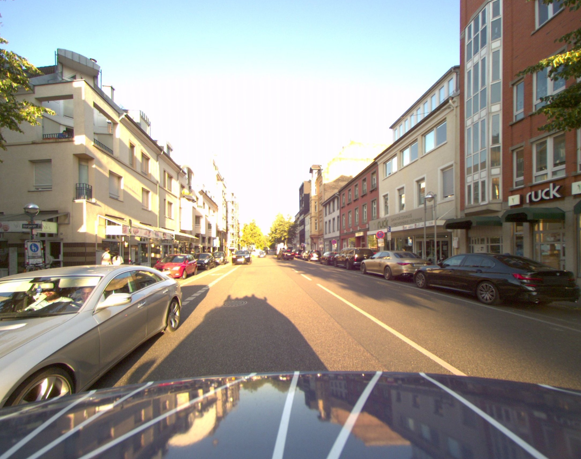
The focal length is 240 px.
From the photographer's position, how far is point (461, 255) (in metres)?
12.8

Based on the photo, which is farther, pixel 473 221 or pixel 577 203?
pixel 473 221

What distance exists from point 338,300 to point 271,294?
99.1 inches

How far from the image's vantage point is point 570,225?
8201 mm

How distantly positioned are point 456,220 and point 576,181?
5206mm

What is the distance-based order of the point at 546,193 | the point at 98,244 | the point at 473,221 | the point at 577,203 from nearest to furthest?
the point at 577,203
the point at 546,193
the point at 473,221
the point at 98,244

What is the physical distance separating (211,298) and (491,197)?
42.0 feet

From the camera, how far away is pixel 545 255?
904 cm

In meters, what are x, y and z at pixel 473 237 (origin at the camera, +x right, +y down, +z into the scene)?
(9.46, 0.45, 12.27)

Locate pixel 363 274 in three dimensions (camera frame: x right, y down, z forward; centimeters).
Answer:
(462, 283, 1495)

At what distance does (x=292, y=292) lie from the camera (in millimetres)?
8945

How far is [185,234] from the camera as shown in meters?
28.6

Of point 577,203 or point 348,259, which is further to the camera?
point 348,259

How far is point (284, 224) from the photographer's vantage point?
6868 centimetres

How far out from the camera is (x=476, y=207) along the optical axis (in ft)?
38.1

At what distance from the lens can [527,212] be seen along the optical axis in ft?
27.7

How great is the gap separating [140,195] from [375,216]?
2036cm

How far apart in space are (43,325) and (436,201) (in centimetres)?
1744

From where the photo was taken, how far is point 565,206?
8.38 metres

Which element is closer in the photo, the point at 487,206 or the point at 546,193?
the point at 546,193

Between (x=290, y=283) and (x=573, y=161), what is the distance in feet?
36.8

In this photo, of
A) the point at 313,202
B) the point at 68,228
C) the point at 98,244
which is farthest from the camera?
the point at 313,202

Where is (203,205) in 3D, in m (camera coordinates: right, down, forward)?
(-13.21, -3.58, 37.99)
